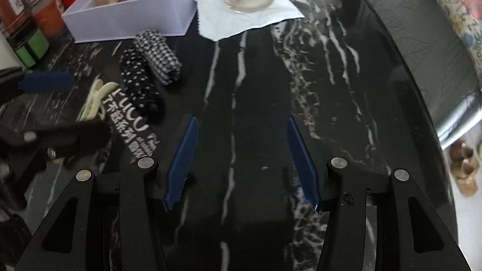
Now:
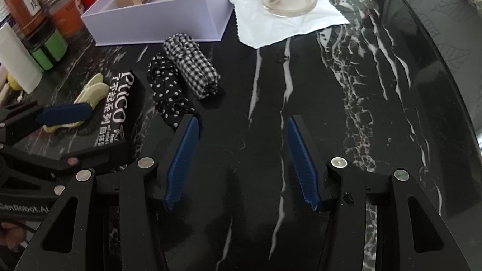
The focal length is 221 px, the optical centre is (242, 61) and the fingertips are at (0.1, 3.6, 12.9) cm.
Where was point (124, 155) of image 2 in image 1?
[95, 137]
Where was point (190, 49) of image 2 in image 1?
[156, 42]
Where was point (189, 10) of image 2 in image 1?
[157, 7]
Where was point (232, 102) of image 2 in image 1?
[191, 87]
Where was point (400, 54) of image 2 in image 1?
[351, 44]
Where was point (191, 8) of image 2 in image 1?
[159, 6]
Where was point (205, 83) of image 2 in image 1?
[167, 70]
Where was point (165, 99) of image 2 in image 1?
[133, 84]
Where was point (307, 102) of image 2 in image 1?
[257, 86]
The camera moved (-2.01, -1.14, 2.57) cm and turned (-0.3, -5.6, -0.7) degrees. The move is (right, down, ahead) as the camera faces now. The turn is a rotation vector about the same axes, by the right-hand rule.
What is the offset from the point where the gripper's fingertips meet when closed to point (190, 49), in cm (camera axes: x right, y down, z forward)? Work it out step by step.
In image 1: (156, 42)
Lens distortion: too large to triangulate
Depth by eye: about 20.9 cm
Right of the camera = (x - centre x) * depth / focal length = (190 - 242) * 20.9 / 221 = -4.9 cm
Down from the camera = (y - centre y) * depth / focal length = (49 - 61) * 20.9 / 221 = -1.1 cm
From the fingertips = (right, down, depth) - fingertips = (-4.9, -1.1, 20.9) - (0.1, 3.6, 12.9) = (-5.0, -4.7, 8.0) cm
Between the fingers? no
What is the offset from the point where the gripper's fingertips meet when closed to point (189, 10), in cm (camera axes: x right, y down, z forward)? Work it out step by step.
In image 1: (157, 7)
Lens distortion: small
With the camera's turn undone = (157, 7) rotated by (0.3, 5.6, 0.7) degrees = (182, 7)
Shift in x = 182 - 189 = -7 px, too small to triangulate
Depth by eye: about 22.5 cm
Right of the camera: about -5.6 cm
Down from the camera: about -5.4 cm
From the fingertips = (right, down, depth) - fingertips = (-5.6, -5.4, 22.5) - (0.1, 3.6, 12.9) = (-5.7, -9.0, 9.6) cm
Between the fingers? no
